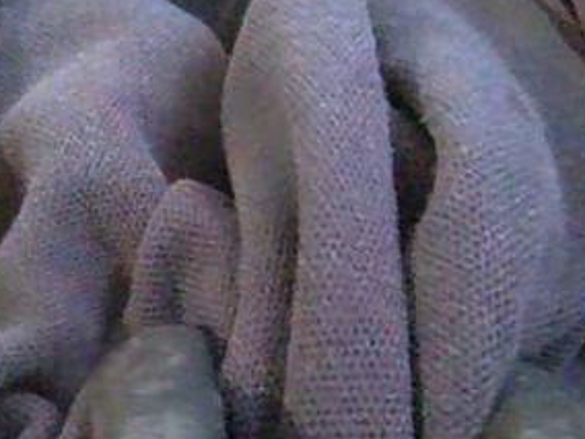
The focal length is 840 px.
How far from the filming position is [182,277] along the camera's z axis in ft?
0.315

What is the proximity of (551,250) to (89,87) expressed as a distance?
0.064 metres

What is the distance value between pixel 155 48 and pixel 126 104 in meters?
0.015

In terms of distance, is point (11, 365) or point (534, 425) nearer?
point (534, 425)

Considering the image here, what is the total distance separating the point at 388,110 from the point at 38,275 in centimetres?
4.8

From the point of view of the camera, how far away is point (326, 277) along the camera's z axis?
81 millimetres

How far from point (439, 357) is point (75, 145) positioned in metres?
0.057

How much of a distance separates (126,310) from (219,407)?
0.087 feet

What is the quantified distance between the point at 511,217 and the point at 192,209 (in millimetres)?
36

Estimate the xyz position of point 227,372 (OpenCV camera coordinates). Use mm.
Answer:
(-7, 15, 83)

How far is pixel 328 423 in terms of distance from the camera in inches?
3.00

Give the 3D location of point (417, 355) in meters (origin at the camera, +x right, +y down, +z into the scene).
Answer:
(0.012, 0.013, 0.081)

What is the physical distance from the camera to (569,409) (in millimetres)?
76

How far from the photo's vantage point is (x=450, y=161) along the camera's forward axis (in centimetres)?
8.5

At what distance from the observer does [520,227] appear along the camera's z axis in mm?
84

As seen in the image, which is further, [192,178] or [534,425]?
[192,178]

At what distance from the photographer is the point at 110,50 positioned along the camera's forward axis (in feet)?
0.401

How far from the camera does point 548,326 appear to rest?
9.2 centimetres

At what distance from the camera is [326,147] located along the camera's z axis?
0.280ft

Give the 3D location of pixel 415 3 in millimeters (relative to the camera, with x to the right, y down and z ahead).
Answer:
(16, -27, 110)
